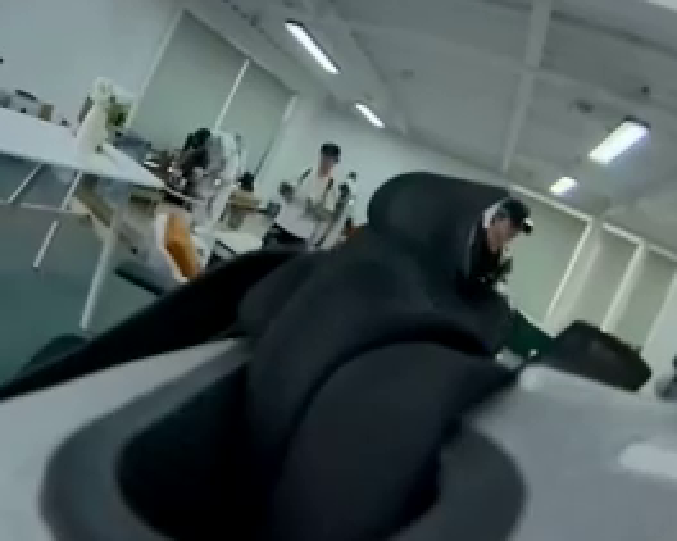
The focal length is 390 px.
Operator: Please report the distance between the lens and pixel (350, 60). Reply in plain English.
Robot: Relative to the camera, pixel (350, 60) sits at a depth of 4.20 meters.
Operator: From the viewpoint of this shot, is pixel (426, 193) under 0.5 meters away?
Robot: No
Operator: Which one's nearer, pixel (106, 308) or pixel (21, 344)? Reply in plain English.
Robot: Between pixel (106, 308) and pixel (21, 344), the one more in the foreground is pixel (21, 344).
Operator: Where along the depth axis is pixel (591, 91), counting from the camera? Reply in plain English.
Robot: The camera's distance to pixel (591, 91) comes out to 2.59 meters.
Operator: Give me the depth of pixel (265, 11). Reply in plain English.
Robot: The camera's distance to pixel (265, 11) comes out to 3.75 meters.
